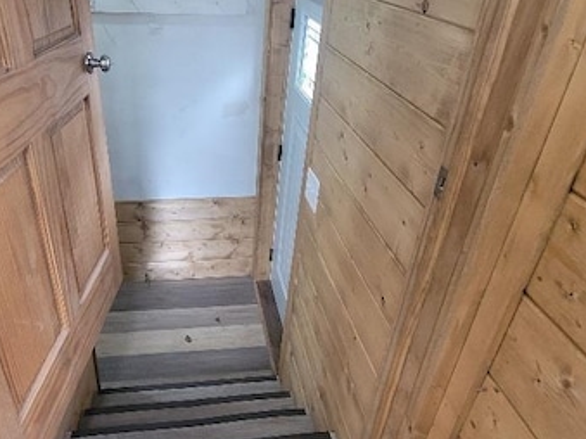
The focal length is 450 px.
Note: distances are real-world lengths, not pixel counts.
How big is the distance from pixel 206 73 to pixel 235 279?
1453 mm

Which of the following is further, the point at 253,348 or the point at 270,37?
the point at 253,348

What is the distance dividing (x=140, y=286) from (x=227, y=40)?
173 centimetres

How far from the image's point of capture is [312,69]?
6.92ft

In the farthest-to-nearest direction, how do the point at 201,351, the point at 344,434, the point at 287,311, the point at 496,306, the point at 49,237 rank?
the point at 201,351
the point at 287,311
the point at 344,434
the point at 49,237
the point at 496,306

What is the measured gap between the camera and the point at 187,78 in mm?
2436

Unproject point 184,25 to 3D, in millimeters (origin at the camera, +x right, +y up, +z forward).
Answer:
(-593, 1049, 2279)

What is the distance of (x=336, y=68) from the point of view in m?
1.37

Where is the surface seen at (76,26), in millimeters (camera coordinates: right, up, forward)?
(-653, 582, 1241)

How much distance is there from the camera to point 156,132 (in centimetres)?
256

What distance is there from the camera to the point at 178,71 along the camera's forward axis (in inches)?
94.6

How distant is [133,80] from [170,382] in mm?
1723

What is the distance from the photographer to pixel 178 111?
2.53 metres

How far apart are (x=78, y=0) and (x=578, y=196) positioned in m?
1.34

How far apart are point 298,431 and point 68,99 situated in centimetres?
155

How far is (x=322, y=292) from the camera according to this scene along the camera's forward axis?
5.31ft

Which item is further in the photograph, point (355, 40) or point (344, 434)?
point (344, 434)

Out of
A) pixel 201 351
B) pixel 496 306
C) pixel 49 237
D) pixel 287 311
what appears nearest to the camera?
pixel 496 306

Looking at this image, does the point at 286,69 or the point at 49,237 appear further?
the point at 286,69

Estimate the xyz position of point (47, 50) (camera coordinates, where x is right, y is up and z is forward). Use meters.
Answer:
(-0.63, 0.43, 1.05)

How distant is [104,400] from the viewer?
2.31 metres

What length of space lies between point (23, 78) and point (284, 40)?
5.47 ft

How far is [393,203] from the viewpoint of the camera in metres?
1.05
